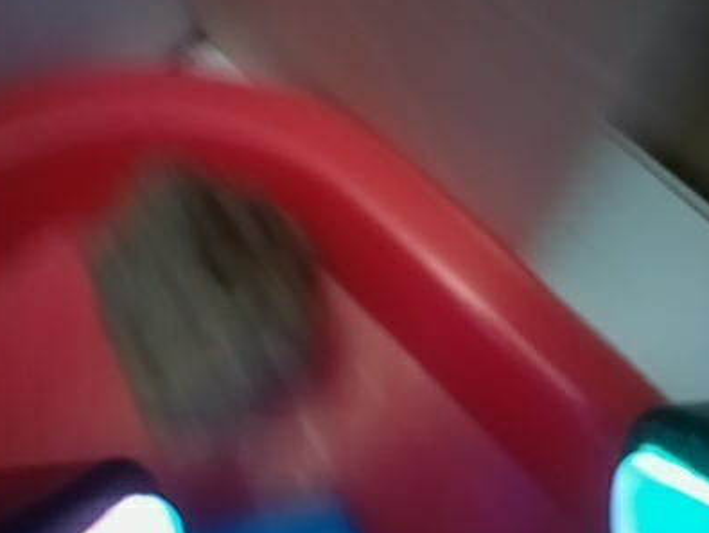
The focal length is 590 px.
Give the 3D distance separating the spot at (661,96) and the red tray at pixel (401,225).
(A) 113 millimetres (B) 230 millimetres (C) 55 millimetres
(C) 55 millimetres
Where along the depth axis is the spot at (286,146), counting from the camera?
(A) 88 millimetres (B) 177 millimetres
(A) 88 millimetres
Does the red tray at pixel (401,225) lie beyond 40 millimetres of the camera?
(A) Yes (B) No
(A) Yes
